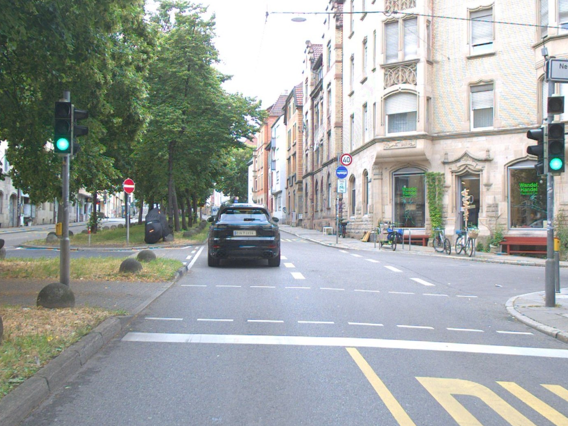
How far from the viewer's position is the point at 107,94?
39.6ft

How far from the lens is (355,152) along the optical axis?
38002mm

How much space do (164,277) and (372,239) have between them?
68.5 ft

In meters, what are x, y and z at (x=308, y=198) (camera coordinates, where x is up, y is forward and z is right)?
(1.23, 60.10, 2.23)

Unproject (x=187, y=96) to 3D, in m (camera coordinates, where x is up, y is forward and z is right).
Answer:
(4.93, 29.21, -4.28)

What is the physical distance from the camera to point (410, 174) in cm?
3267

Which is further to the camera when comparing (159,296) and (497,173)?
(497,173)

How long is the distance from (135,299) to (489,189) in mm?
22831

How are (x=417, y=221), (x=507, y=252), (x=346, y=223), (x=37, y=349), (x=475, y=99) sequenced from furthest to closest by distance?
1. (x=346, y=223)
2. (x=417, y=221)
3. (x=475, y=99)
4. (x=507, y=252)
5. (x=37, y=349)

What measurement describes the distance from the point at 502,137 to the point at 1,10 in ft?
85.7

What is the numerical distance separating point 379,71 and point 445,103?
3.59 m

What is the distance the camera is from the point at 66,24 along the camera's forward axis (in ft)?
30.5

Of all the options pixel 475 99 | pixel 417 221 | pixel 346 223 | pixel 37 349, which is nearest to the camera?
pixel 37 349

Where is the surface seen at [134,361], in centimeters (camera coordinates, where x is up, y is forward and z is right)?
(-141, 656, -149)

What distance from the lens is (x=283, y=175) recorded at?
7825 cm

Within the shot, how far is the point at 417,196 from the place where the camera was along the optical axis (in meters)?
34.7

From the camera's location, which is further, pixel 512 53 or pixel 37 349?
pixel 512 53

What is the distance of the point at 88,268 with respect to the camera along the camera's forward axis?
578 inches

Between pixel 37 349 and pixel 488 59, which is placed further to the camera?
pixel 488 59

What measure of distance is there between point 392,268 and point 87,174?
874cm

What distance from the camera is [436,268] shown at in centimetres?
1933

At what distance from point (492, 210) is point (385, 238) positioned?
530 centimetres

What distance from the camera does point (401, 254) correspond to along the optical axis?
2598 centimetres
